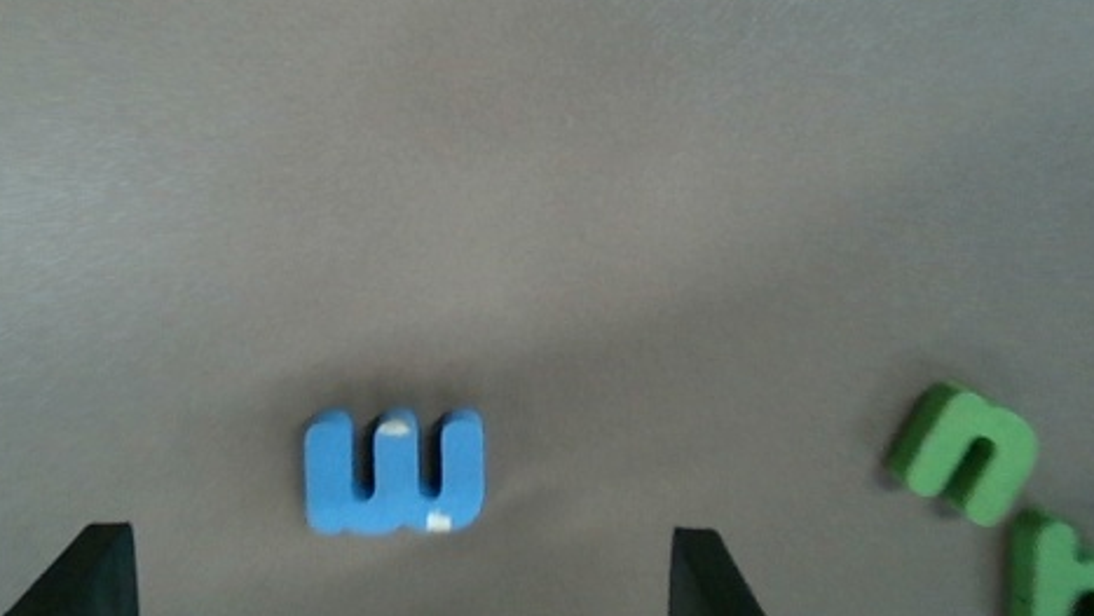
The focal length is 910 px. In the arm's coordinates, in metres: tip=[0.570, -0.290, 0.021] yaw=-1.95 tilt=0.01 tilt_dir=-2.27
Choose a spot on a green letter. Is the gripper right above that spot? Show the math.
Green letter: at (963, 448)
Where the gripper would land: (408, 531)
Offset right in the picture ~ 0.114 m
Offset up in the picture ~ 0.015 m
Picture right, in the arm's axes = (cos(yaw), sin(yaw)) = (cos(-1.95), sin(-1.95)) = (-0.370, -0.929)
Picture up, in the arm's axes = (-sin(yaw), cos(yaw)) = (0.929, -0.370)
Move = offset right * picture right + offset up * picture up = 0.114 * (-0.370, -0.929) + 0.015 * (0.929, -0.370) = (-0.028, -0.111) m
New position = tip + move = (0.570, -0.290) + (-0.028, -0.111) = (0.542, -0.401) m
Length of the move = sqrt((-0.028)**2 + (-0.111)**2) = 0.114 m
Lined up (within 0.02 m)? 0.114 >= 0.02, so no
